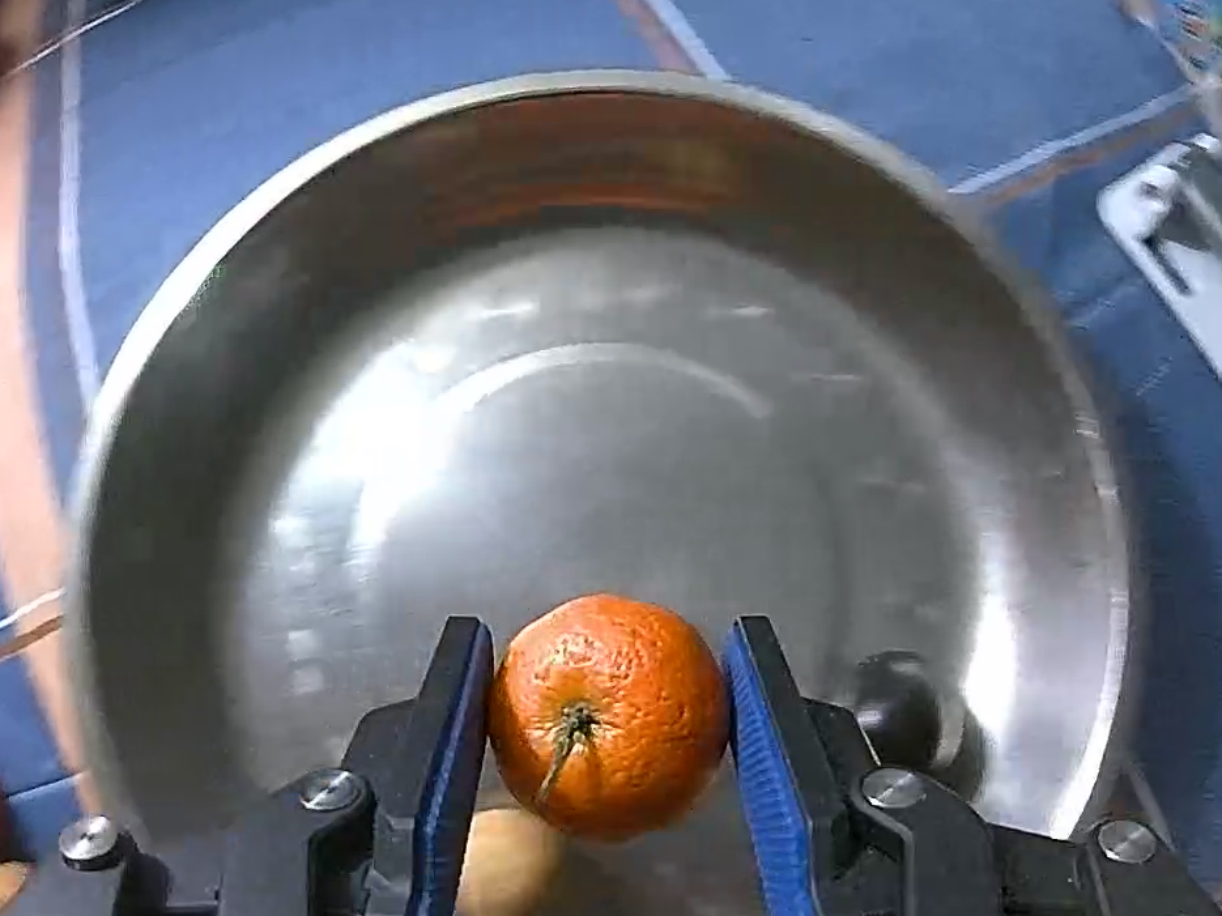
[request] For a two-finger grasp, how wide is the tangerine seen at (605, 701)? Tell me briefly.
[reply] 1.4 in, roughly.
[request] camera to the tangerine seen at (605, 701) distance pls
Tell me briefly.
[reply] The depth is 4.1 in.
